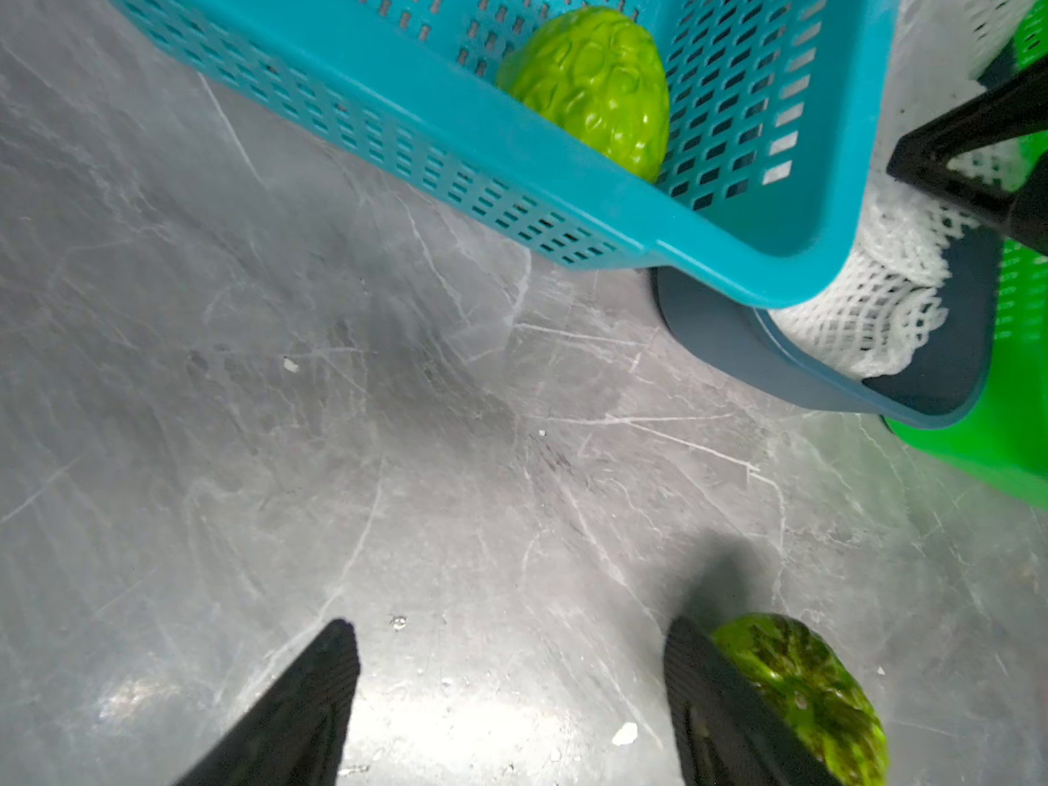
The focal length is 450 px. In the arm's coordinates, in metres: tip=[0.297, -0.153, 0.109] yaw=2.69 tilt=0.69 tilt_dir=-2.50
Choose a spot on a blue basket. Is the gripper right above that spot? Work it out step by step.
Blue basket: at (528, 158)
Where the gripper would land: (434, 549)
Gap right in the picture ≈ -0.002 m
Gap up in the picture ≈ 0.096 m
Picture right, in the arm's axes = (cos(yaw), sin(yaw)) = (cos(2.69), sin(2.69)) = (-0.900, 0.436)
Picture up, in the arm's axes = (-sin(yaw), cos(yaw)) = (-0.436, -0.900)
Move = gap right · picture right + gap up · picture up = -0.002 · (-0.900, 0.436) + 0.096 · (-0.436, -0.900) = (-0.040, -0.087) m
Target = tip + move = (0.297, -0.153) + (-0.040, -0.087) = (0.257, -0.240) m
Distance to move = √((-0.040)² + (-0.087)²) = 0.096 m
Lined up (within 0.02 m)? 0.096 ≥ 0.02, so no
